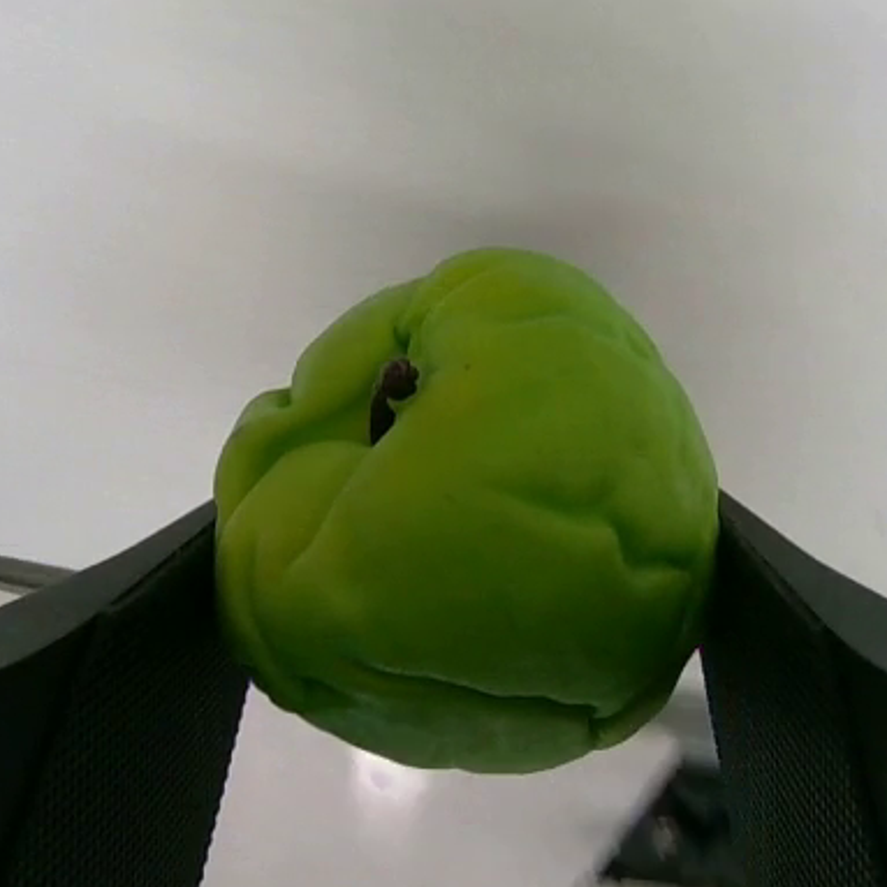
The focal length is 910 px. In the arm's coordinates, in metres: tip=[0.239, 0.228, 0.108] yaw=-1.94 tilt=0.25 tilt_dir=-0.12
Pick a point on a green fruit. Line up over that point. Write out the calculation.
Green fruit: at (468, 508)
Going straight down, the gripper lands at: (481, 494)
Offset right in the picture ≈ 0.004 m
Offset up in the picture ≈ 0.034 m
Picture right, in the arm's axes = (cos(yaw), sin(yaw)) = (cos(-1.94), sin(-1.94)) = (-0.361, -0.933)
Picture up, in the arm's axes = (-sin(yaw), cos(yaw)) = (0.933, -0.361)
Move = offset right × picture right + offset up × picture up = 0.004 × (-0.361, -0.933) + 0.034 × (0.933, -0.361) = (0.030, -0.016) m
New position = tip + move = (0.239, 0.228) + (0.030, -0.016) = (0.269, 0.212) m
Distance to move = √(0.030² + (-0.016)²) = 0.034 m
Already lined up (within 0.02 m)? 0.034 ≥ 0.02, so no
